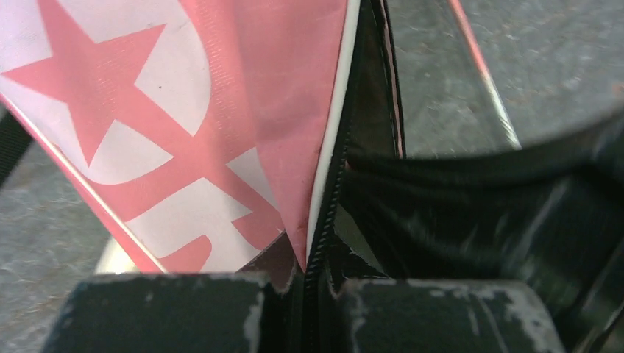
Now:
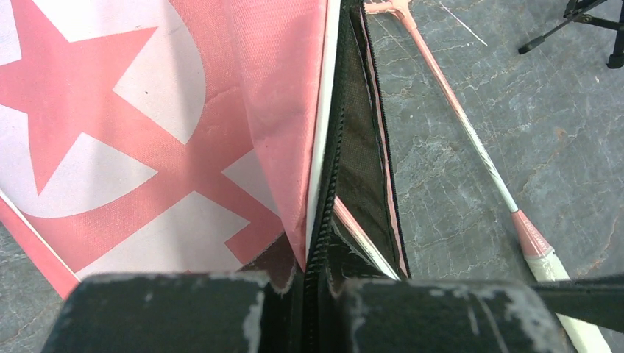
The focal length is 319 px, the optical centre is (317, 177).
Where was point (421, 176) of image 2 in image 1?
[429, 140]
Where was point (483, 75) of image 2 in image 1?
[529, 20]
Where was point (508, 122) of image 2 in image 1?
[548, 77]
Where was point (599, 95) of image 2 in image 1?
out of view
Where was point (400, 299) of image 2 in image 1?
on the gripper
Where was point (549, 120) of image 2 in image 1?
[607, 73]
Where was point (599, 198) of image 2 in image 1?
out of view
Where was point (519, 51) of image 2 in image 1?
out of view
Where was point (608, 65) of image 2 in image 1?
out of view
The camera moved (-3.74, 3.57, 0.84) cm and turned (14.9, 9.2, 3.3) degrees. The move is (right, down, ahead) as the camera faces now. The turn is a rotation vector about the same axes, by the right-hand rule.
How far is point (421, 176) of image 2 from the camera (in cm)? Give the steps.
Match in image 1: (429, 140)
Lens distortion: small
Corrected for the turn = (429, 140) rotated by (-14.9, -9.2, -3.3) degrees = (374, 219)
Shift in x = 374 - 421 = -47 px
Pixels from centre = 374 - 317 = 57 px
Depth = (focal length * move right - pixels from centre * move ahead) / shift = (319 * (-3.74) - 57 * 0.84) / (-47) = (-1193.06 - 47.88) / (-47) = -1240.94 / (-47) = 26.4 cm
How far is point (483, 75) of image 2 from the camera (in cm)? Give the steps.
Match in image 1: (529, 20)
Lens distortion: small
Corrected for the turn = (529, 20) rotated by (-14.9, -9.2, -3.3) degrees = (442, 113)
Shift in x = 442 - 483 = -41 px
Pixels from centre = 442 - 317 = 125 px
Depth = (focal length * move right - pixels from centre * move ahead) / shift = (319 * (-3.74) - 125 * 0.84) / (-41) = (-1193.06 - 105) / (-41) = -1298.06 / (-41) = 31.7 cm
